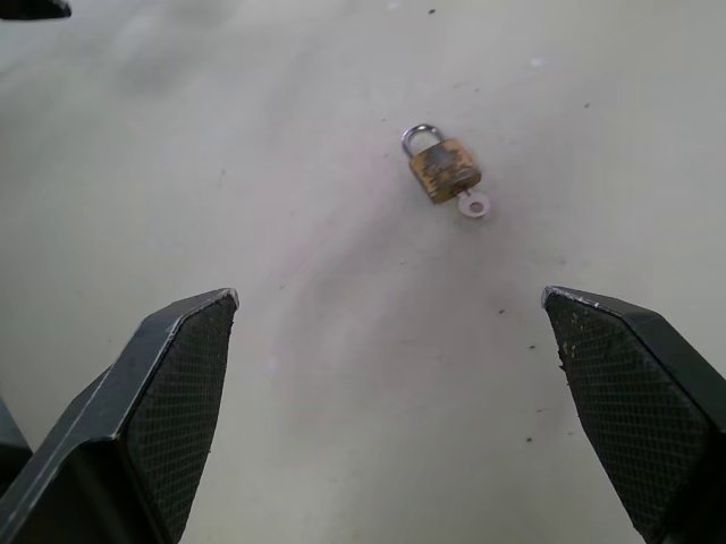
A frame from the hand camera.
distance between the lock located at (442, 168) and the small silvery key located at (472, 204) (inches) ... 0.8
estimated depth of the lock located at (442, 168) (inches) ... 7.1
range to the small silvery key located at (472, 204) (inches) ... 6.9
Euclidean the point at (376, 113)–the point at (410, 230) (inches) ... 2.6
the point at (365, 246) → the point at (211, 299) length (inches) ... 4.0
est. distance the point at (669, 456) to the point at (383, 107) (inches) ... 7.2
